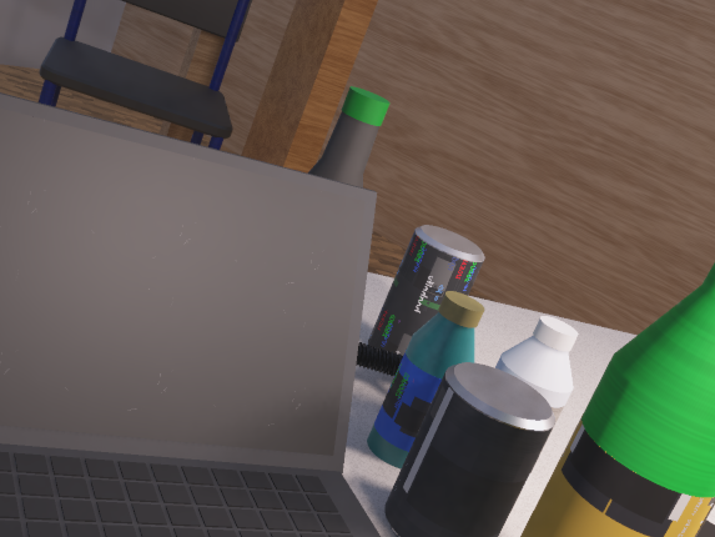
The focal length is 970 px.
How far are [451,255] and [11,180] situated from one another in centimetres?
39.0

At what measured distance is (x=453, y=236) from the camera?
860mm

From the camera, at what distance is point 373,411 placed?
76.4cm

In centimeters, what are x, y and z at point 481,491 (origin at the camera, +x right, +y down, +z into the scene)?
(7.4, 13.3, 57.9)

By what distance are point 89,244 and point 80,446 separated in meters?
0.114

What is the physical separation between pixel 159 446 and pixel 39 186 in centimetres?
16.4

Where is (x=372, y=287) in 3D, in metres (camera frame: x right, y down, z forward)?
(0.016, 0.021, 1.040)

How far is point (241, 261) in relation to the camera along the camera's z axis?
0.607 meters

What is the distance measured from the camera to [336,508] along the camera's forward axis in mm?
590

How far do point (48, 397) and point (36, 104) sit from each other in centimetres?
16.4

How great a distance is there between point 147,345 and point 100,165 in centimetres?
10.8

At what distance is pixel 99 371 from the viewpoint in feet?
1.829

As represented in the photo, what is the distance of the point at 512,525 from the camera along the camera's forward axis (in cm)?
68.0

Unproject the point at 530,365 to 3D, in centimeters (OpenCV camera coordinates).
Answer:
(12.5, 7.0, 69.7)

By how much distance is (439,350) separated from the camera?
2.194ft

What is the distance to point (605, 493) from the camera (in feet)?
1.514

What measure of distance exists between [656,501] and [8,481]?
322 millimetres

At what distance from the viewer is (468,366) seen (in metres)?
0.614
